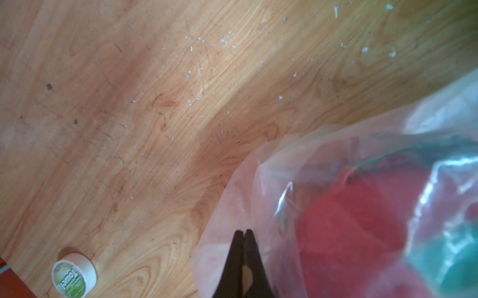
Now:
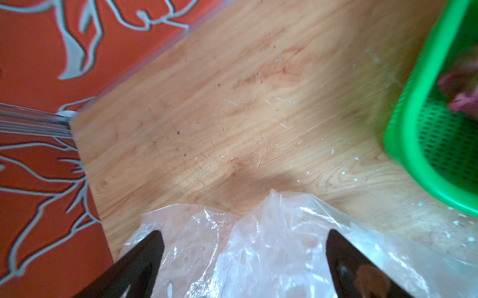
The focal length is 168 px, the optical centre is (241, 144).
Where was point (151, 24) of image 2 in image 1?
out of view
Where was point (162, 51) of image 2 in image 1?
out of view
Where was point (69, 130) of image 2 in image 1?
out of view
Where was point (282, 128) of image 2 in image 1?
[225, 0]
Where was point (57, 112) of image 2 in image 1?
out of view
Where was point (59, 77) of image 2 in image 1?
out of view
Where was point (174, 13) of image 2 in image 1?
out of view
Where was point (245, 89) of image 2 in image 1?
out of view
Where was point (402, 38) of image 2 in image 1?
out of view
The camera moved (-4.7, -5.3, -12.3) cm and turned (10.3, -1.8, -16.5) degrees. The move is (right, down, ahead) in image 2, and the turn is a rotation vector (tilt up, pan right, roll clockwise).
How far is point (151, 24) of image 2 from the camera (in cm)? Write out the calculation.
In image 1: out of view, so can't triangulate
Estimated depth ~ 28.2 cm
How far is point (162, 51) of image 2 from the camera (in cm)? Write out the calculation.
In image 1: out of view, so can't triangulate
Estimated depth ~ 32.2 cm
